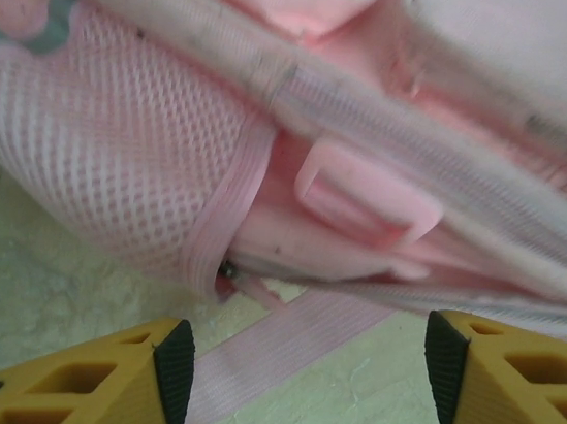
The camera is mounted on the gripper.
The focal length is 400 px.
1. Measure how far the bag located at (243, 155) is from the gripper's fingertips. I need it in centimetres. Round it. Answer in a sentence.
The bag located at (243, 155) sits 5 centimetres from the gripper's fingertips.
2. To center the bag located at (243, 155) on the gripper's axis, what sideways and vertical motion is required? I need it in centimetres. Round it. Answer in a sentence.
In the tool frame, pointing the fingers straight at the bag located at (243, 155) calls for a shift of 2 centimetres left and 3 centimetres up.
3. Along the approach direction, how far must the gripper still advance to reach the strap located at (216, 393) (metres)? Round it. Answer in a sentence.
Measured along the approach axis, the fingertips are short of the strap located at (216, 393) by 0.05 metres.
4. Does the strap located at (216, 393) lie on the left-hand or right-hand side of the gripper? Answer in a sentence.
To reach the strap located at (216, 393), the hand has to go left.
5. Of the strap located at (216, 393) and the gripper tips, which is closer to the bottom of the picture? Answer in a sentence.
The strap located at (216, 393) is nearer the bottom of the picture than the gripper tips.
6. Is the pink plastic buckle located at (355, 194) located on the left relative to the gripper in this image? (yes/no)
no
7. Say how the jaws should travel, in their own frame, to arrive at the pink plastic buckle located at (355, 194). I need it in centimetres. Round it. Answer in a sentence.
Using the gripper's own axes, the move from the fingertips to the pink plastic buckle located at (355, 194) is 1 centimetre to the right, 3 centimetres up and 2 centimetres forward.
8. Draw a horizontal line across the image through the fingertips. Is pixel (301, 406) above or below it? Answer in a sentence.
In the image, pixel (301, 406) is below the fingertips.
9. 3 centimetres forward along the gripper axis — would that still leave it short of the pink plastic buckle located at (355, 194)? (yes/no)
no
